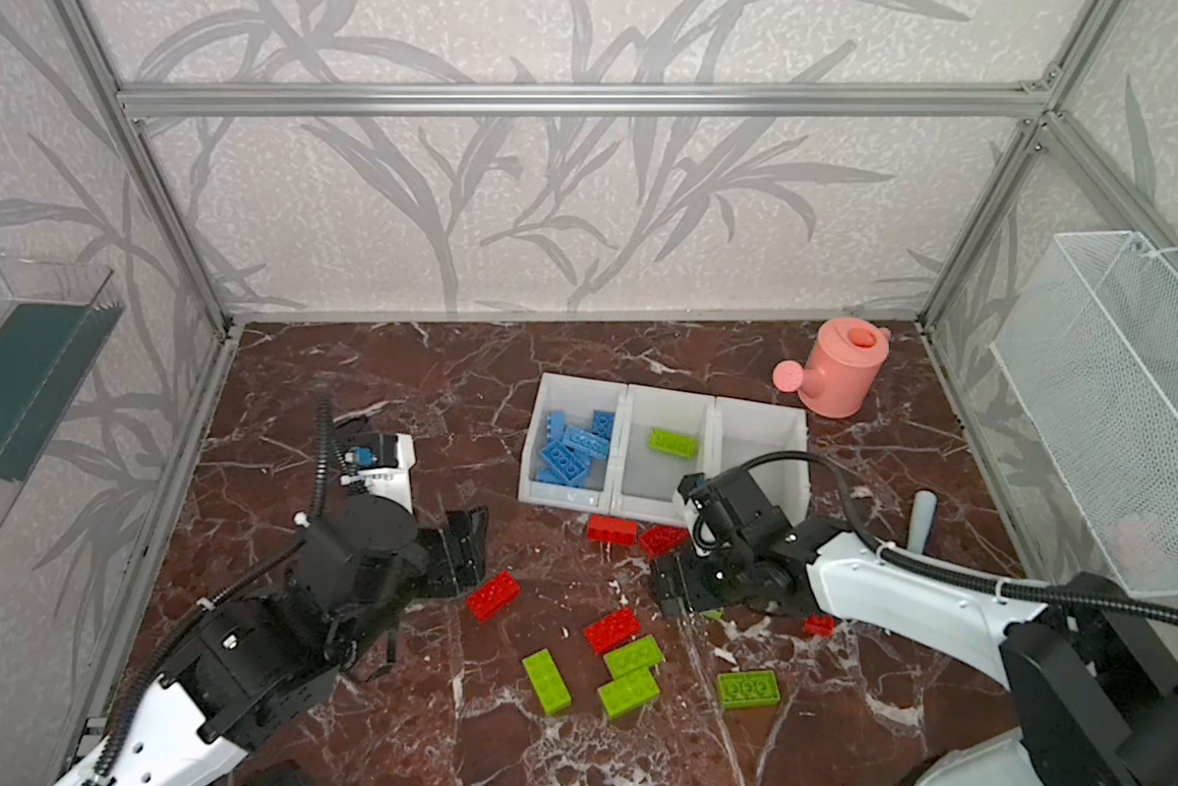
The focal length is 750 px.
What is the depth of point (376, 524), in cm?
51.6
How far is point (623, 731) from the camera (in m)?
0.826
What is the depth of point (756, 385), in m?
1.158
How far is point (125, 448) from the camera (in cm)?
101.6
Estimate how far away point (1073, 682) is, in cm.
44.2
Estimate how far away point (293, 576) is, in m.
0.513
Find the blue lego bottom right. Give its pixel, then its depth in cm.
(567, 462), 99.5 cm
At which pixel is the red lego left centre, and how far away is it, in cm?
(488, 601), 90.5 cm
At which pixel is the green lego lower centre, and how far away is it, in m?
(632, 689), 0.839 m
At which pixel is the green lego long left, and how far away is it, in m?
(542, 670), 0.857 m
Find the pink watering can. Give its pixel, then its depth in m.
(838, 379), 1.046 m
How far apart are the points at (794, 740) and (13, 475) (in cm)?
81.2
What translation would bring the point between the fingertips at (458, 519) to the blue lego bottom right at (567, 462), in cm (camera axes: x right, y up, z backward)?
11.2, 2.6, -27.8
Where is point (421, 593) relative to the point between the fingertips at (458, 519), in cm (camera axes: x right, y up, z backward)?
-1.7, -4.0, 10.7
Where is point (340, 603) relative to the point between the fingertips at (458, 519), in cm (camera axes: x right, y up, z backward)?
-5.4, -1.7, 21.4
